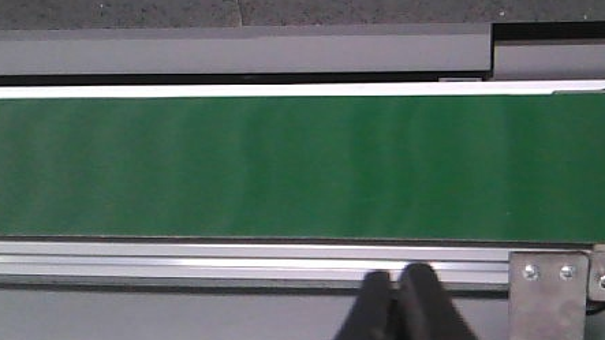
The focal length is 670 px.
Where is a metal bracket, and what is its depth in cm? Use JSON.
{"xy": [548, 280], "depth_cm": 29.8}
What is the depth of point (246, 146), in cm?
38.5
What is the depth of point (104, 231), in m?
0.320
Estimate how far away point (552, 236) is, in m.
0.298
